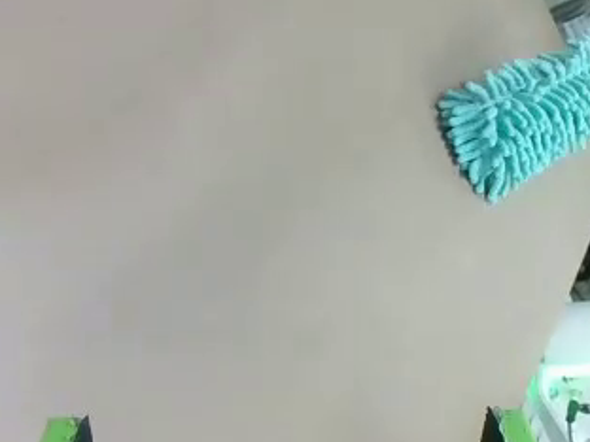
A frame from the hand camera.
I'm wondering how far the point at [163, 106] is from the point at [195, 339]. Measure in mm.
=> It's about 115 millimetres.
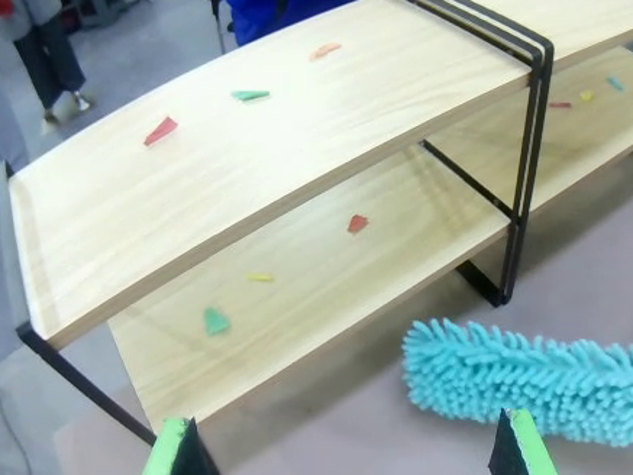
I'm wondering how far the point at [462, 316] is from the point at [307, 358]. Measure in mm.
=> It's about 253 millimetres.
